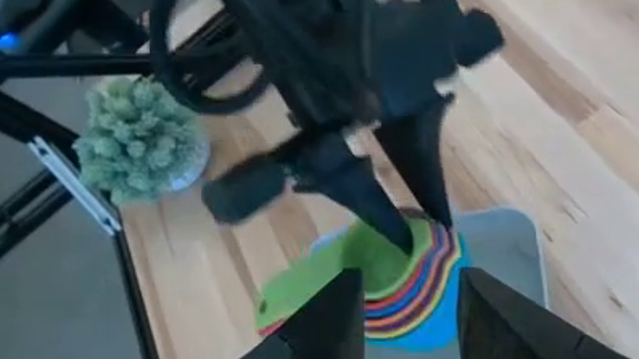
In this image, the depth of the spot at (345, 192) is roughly 26.7 centimetres.
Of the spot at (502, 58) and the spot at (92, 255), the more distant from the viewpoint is the spot at (92, 255).
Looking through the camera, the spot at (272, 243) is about 58.6 centimetres away.
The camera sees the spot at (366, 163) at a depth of 26.6 centimetres.
